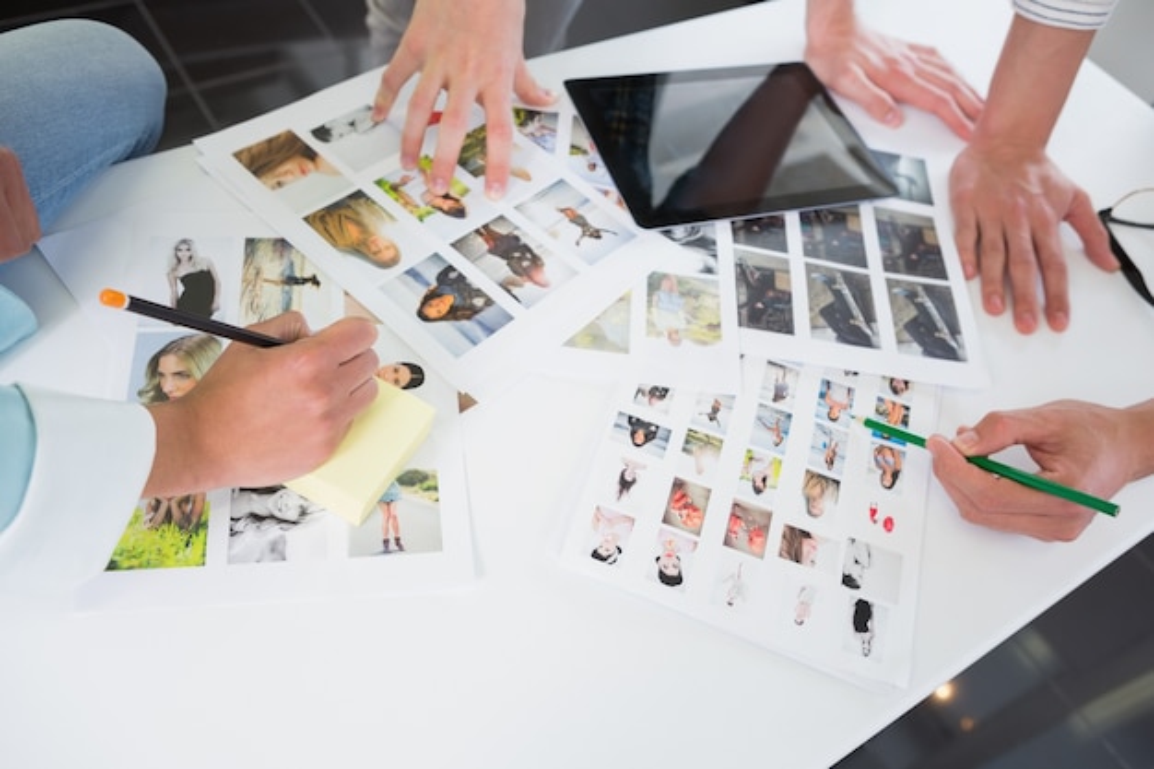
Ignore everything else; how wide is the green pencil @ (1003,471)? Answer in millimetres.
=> 8 mm.
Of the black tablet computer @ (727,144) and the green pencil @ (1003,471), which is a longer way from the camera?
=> The black tablet computer.
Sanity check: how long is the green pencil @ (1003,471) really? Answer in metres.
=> 0.187 m.
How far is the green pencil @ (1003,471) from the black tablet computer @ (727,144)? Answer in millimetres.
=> 368 mm.
